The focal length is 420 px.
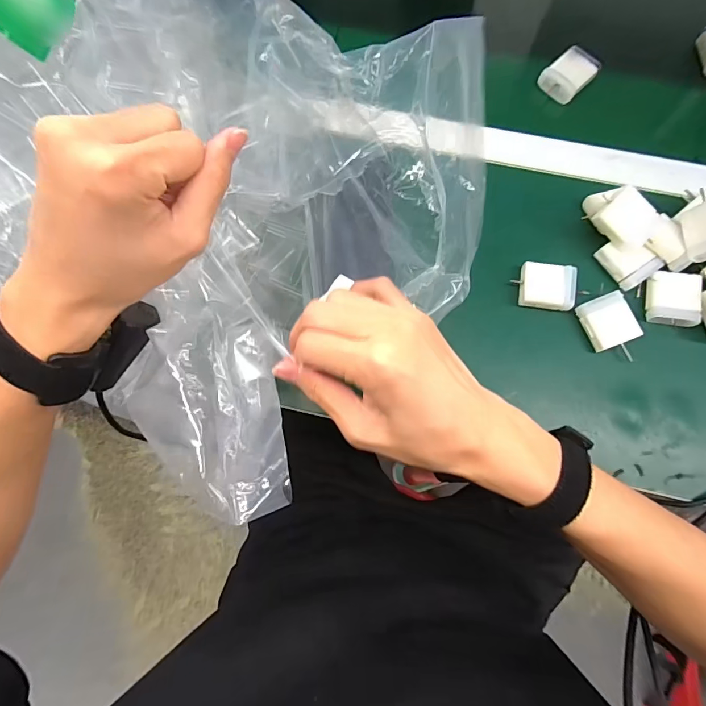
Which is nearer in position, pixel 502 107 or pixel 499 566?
pixel 499 566

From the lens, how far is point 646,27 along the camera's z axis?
49.72 inches

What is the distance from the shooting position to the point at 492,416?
25.3 cm

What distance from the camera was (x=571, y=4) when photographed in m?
1.427

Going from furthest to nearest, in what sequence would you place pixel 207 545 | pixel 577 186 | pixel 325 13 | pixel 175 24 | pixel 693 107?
pixel 325 13, pixel 207 545, pixel 693 107, pixel 577 186, pixel 175 24

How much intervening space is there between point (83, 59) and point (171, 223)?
0.616 feet

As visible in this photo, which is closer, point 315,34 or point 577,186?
point 315,34

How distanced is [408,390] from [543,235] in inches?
11.07

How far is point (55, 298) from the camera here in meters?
0.222

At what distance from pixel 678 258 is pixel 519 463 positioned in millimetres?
290

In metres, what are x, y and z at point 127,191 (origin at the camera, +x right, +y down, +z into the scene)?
(-0.102, -0.073, 0.189)

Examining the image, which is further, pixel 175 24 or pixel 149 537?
pixel 149 537

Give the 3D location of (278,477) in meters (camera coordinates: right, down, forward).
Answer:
(-0.040, 0.066, 0.223)

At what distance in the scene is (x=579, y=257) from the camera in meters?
0.410

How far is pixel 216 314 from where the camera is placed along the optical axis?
269 mm

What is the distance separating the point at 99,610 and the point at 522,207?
127.2cm

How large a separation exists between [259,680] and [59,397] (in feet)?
0.740

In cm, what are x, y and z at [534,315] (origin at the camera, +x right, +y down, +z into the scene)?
(17.7, -3.7, 40.9)

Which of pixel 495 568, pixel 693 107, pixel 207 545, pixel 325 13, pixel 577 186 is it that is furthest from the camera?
pixel 325 13

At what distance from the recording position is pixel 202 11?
14.58 inches

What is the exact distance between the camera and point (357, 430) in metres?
0.247

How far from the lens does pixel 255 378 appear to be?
28.7 cm

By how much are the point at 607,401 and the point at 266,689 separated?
14.18 inches
